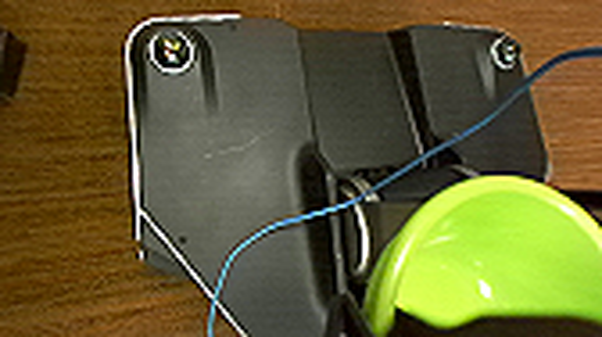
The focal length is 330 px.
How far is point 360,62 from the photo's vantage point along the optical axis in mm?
541

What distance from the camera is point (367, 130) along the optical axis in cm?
51.3

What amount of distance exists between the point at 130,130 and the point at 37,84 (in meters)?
0.331

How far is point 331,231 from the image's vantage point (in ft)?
1.249

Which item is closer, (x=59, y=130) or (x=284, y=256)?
(x=284, y=256)

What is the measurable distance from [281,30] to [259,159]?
193mm

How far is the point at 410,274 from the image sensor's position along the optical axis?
14.4 cm

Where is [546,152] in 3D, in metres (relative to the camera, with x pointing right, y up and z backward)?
(0.436, 0.029, -0.577)

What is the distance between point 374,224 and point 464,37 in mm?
419

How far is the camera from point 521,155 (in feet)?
1.832

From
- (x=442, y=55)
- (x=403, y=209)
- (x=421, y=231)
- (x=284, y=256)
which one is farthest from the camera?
(x=442, y=55)

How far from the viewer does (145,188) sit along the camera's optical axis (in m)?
0.378

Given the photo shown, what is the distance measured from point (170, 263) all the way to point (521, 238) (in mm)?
367

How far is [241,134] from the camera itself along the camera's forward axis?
42.2cm

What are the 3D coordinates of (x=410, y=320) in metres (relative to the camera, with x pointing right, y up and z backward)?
(0.039, -0.054, -0.115)

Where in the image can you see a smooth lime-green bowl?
[489, 256]

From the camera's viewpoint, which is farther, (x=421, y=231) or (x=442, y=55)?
(x=442, y=55)

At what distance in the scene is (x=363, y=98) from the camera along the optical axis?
0.526 m
